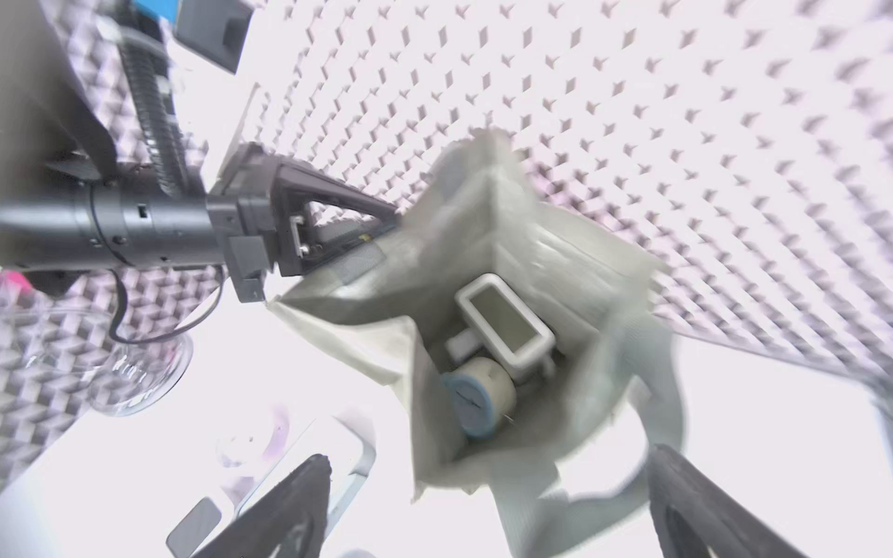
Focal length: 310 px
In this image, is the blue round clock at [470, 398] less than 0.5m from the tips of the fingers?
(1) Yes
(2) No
(1)
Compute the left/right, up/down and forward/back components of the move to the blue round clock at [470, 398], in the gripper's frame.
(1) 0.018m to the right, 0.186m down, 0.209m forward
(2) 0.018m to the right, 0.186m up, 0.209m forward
(1)
